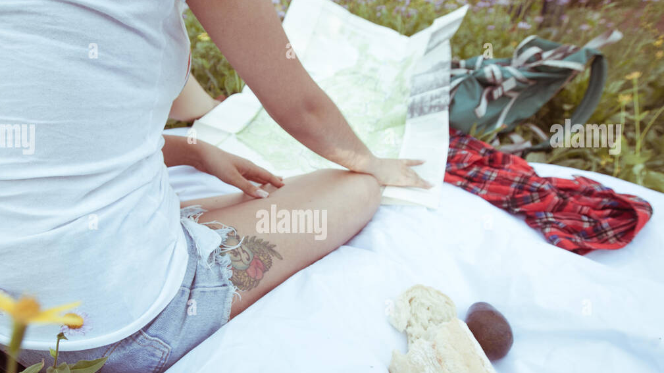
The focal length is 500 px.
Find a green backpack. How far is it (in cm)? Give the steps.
Position in the image: (522, 87)
Opposite edges: (449, 114), (620, 37)
Size in the image = sqrt((620 - 449)**2 + (114 - 37)**2) = 188 px
Real size ~ 41.1 cm
Distance from the camera = focal length * real size / size in the image = 500 * 41.1 / 188 = 109.3 cm
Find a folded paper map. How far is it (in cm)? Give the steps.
Position in the image: (359, 89)
Opposite edges: (195, 122), (446, 83)
Size in the image = sqrt((446 - 195)**2 + (122 - 83)**2) = 254 px
Real size ~ 58.2 cm
Distance from the camera = focal length * real size / size in the image = 500 * 58.2 / 254 = 114.6 cm
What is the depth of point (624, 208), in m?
0.842
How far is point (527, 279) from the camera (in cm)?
74.1
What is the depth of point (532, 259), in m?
0.778
